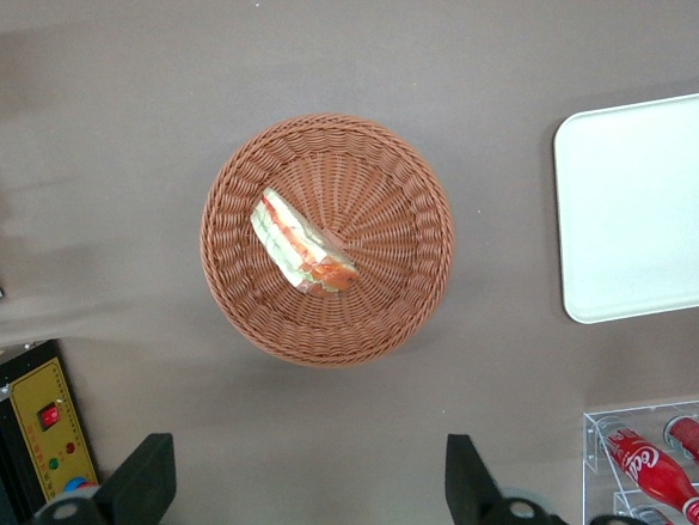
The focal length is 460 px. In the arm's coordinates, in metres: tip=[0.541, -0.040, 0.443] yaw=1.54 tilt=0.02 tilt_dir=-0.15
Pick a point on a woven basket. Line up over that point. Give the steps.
Woven basket: pixel (347, 172)
Spot straight below the gripper: (336, 280)
Error right in the image: about 0.012 m
Error up in the image: about 0.122 m
Image right, in the arm's axes = (cos(yaw), sin(yaw)) = (cos(1.54), sin(1.54)) = (0.031, 1.000)
Image up, in the arm's axes = (-sin(yaw), cos(yaw)) = (-1.000, 0.031)
Move = error right * image right + error up * image up = 0.012 * (0.031, 1.000) + 0.122 * (-1.000, 0.031) = (-0.122, 0.016) m
Goal = tip + move = (0.541, -0.040) + (-0.122, 0.016) = (0.419, -0.024) m
Length of the move = sqrt((-0.122)^2 + 0.016^2) = 0.123 m
Lined up already (within 0.02 m)? 0.123 >= 0.02, so no
